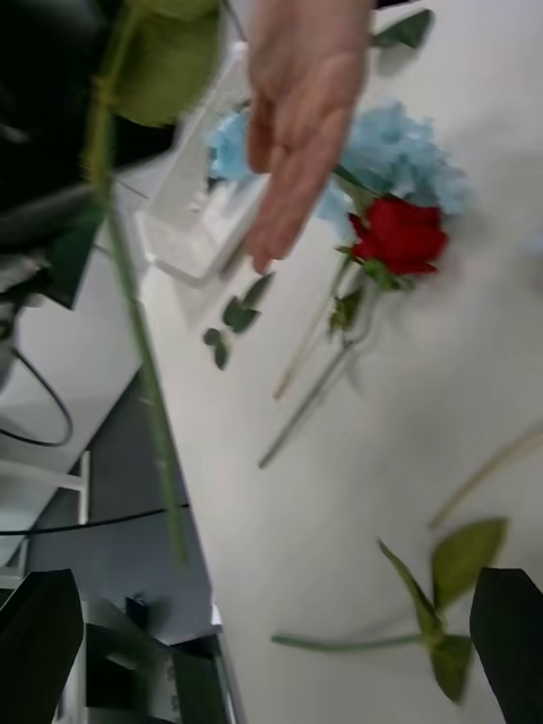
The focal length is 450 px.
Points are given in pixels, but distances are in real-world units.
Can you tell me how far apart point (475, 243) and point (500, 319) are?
0.083 metres

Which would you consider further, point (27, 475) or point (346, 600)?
point (27, 475)

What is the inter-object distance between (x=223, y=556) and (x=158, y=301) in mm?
616

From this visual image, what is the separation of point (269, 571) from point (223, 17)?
42.8cm

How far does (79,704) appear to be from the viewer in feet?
1.427

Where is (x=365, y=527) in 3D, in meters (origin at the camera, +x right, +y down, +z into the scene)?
(0.082, 0.135, 0.364)

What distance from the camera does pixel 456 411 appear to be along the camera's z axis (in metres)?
0.340

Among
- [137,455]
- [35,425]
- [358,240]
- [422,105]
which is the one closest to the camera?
[358,240]

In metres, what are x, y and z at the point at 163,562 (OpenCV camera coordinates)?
(-0.458, 0.892, 1.979)

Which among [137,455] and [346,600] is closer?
[346,600]

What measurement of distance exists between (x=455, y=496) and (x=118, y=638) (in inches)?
17.77

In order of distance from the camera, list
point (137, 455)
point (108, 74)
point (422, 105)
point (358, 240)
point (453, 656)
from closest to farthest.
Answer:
1. point (108, 74)
2. point (453, 656)
3. point (358, 240)
4. point (422, 105)
5. point (137, 455)

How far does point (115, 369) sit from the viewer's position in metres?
2.985

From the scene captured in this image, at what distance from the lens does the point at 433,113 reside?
489 mm

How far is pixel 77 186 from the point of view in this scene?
161mm

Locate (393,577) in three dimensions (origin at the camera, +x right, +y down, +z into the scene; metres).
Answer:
(0.095, 0.160, 0.330)

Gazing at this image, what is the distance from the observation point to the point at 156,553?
6.727ft

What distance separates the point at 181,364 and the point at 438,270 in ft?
1.552

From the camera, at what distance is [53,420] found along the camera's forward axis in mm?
3036

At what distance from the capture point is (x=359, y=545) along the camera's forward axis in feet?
1.190

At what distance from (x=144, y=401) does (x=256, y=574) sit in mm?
2514

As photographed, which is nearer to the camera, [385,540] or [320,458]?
[385,540]

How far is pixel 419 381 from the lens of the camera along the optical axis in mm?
377
